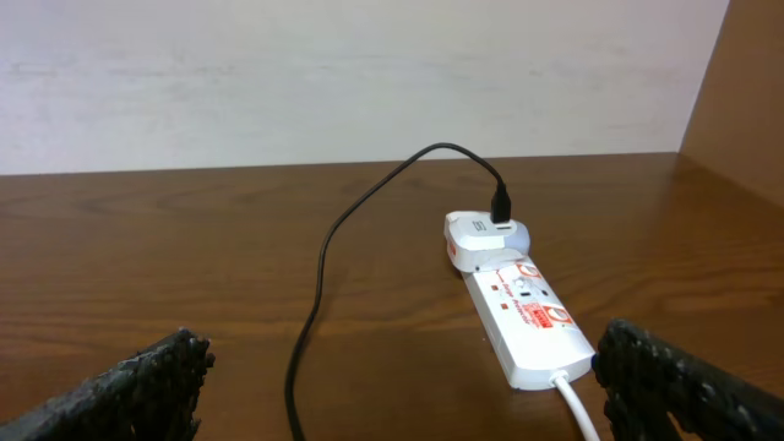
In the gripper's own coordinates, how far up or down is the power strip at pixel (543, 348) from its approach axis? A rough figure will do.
5 inches down
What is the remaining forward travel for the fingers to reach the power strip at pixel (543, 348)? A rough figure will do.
6 inches
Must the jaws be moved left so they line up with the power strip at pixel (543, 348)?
no
